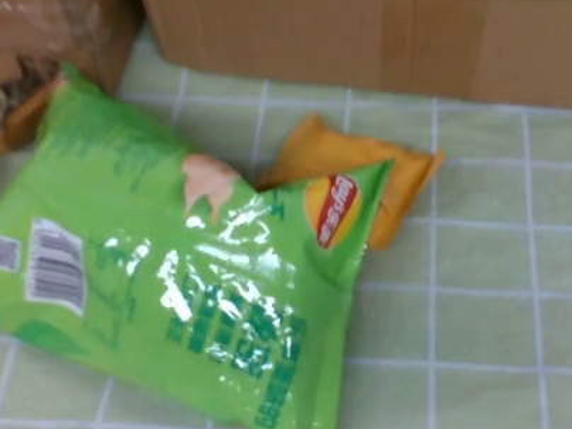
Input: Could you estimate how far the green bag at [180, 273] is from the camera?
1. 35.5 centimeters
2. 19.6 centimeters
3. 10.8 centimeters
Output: 1
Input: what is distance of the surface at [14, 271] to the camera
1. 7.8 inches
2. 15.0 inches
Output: 2
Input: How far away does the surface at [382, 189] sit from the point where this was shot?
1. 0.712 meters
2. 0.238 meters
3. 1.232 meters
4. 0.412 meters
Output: 4
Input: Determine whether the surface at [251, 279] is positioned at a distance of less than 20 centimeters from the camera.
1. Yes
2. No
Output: 2
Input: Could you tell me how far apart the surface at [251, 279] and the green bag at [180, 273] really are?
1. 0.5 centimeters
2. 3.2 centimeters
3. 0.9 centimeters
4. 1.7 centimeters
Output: 2
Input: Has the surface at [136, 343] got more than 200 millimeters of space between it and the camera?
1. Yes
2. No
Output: 1
